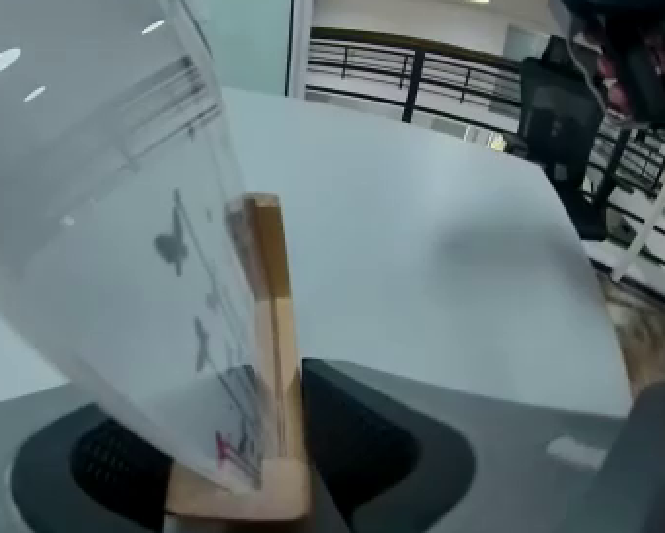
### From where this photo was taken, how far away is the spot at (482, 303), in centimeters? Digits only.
19.6

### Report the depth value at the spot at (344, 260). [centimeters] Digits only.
20.2

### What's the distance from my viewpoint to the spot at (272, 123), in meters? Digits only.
0.411

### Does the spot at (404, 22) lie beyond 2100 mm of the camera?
yes

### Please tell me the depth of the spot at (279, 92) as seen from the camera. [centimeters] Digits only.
170.3

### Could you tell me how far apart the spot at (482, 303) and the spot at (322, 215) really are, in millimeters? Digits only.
132

